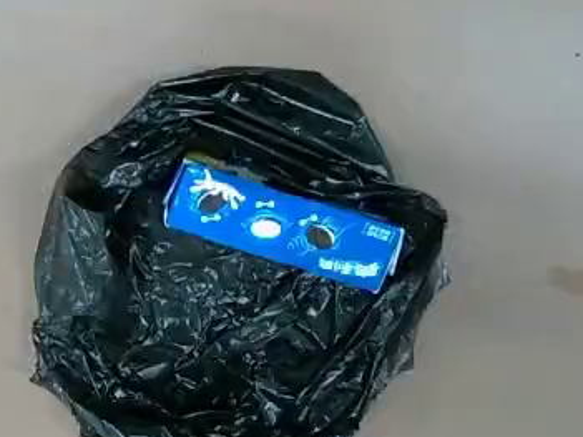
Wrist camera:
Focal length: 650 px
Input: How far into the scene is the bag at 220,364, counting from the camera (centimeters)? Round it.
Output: about 57cm
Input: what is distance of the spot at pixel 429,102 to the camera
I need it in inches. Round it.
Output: about 21in
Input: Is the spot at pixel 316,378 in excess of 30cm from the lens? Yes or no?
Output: yes
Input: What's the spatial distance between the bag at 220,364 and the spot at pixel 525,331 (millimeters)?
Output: about 278mm
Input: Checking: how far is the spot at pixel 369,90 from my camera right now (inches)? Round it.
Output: about 21in
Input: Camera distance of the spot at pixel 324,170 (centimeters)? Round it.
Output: about 50cm
